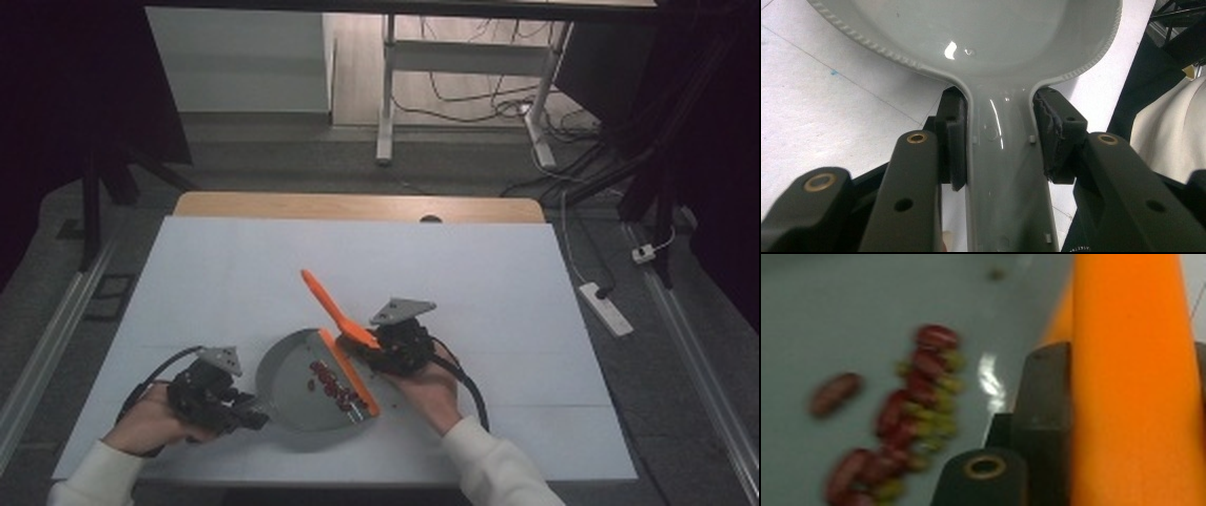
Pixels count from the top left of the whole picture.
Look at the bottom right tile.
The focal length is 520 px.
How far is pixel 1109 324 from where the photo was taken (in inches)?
3.65

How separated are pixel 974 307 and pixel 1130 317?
9.9 cm

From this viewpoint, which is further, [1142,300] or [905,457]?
[905,457]

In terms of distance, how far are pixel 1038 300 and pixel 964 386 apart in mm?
41

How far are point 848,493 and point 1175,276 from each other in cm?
11.1

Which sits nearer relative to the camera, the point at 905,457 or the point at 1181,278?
the point at 1181,278

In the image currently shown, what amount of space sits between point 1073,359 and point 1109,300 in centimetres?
1.3

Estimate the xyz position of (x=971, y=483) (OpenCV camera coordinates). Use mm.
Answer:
(-1, 13, 69)

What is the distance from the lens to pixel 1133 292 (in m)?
0.10

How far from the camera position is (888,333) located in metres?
0.19

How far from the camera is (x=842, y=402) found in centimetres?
17.7

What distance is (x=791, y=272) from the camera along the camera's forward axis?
0.694ft

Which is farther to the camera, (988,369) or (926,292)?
(926,292)

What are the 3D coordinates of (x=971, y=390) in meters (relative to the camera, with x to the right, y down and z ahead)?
(-0.003, 0.003, 0.169)

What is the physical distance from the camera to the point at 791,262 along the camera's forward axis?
0.21 m

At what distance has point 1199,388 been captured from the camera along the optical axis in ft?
0.28

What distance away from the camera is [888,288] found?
0.20 meters

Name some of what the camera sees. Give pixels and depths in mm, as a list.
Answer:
- beans (888, 433): 167 mm
